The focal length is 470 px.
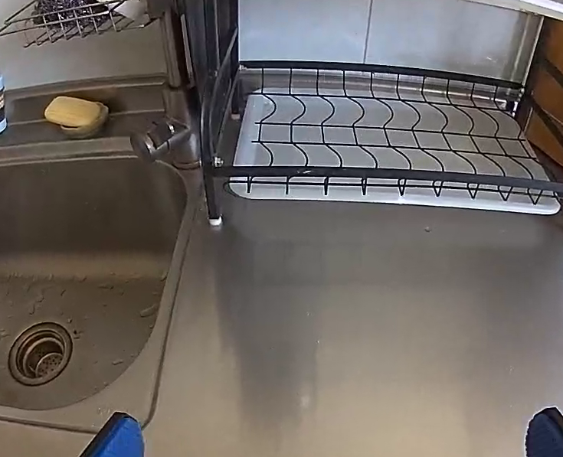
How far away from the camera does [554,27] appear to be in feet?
1.664

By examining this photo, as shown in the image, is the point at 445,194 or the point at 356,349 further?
the point at 445,194

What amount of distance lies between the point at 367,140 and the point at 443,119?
0.124 metres

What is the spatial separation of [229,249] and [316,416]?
19.1 centimetres

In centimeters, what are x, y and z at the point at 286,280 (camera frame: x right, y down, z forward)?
(0.5, 4.7, 42.8)

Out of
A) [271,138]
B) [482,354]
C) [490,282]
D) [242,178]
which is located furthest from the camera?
[271,138]

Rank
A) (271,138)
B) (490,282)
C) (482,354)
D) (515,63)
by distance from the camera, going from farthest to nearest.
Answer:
(515,63) > (271,138) > (490,282) > (482,354)

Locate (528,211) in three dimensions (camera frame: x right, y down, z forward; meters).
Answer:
(0.267, -0.024, 0.466)

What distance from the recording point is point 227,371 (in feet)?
1.176

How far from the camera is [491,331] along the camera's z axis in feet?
1.251

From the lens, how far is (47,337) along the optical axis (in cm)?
65.1

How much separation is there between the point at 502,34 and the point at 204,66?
1.380ft

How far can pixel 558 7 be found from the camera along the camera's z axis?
0.326 m

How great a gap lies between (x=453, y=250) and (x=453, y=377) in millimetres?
150

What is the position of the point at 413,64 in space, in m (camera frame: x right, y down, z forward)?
(0.177, -0.233, 0.617)

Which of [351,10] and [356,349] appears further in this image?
[351,10]

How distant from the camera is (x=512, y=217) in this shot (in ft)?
1.624

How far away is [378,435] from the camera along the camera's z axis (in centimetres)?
31.4

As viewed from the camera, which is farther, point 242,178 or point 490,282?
point 242,178

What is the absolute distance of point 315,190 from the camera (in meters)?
0.468

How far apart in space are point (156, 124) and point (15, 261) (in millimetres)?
414

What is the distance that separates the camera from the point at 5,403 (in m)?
0.565

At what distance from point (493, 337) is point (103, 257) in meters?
0.590
